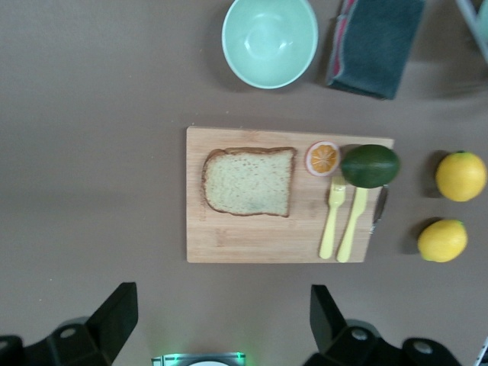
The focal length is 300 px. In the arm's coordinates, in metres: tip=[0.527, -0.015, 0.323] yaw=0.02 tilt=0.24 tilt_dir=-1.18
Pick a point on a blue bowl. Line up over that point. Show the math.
Blue bowl: at (270, 36)
Where the gripper would land: (219, 158)
Gap right in the image ≈ 0.075 m
Gap up in the image ≈ 0.170 m
Image right, in the arm's axes = (cos(yaw), sin(yaw)) = (cos(0.02), sin(0.02)) = (1.000, 0.020)
Image up, in the arm's axes = (-sin(yaw), cos(yaw)) = (-0.020, 1.000)
Move = gap right × image right + gap up × image up = 0.075 × (1.000, 0.020) + 0.170 × (-0.020, 1.000) = (0.072, 0.172) m
Target = tip + move = (0.527, -0.015) + (0.072, 0.172) = (0.599, 0.157) m
Distance to move = √(0.072² + 0.172²) = 0.186 m
Lined up before moving (within 0.02 m)? 0.186 ≥ 0.02, so no
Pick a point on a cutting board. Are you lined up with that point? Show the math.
Cutting board: at (219, 238)
Where the gripper would land: (219, 158)
Gap right in the image ≈ -0.005 m
Gap up in the image ≈ -0.145 m
Image right, in the arm's axes = (cos(yaw), sin(yaw)) = (cos(0.02), sin(0.02)) = (1.000, 0.020)
Image up, in the arm's axes = (-sin(yaw), cos(yaw)) = (-0.020, 1.000)
Move = gap right × image right + gap up × image up = -0.005 × (1.000, 0.020) + (-0.145) × (-0.020, 1.000) = (-0.002, -0.145) m
Target = tip + move = (0.527, -0.015) + (-0.002, -0.145) = (0.525, -0.160) m
Distance to move = √((-0.002)² + (-0.145)²) = 0.145 m
Lined up (within 0.02 m)? 0.145 ≥ 0.02, so no
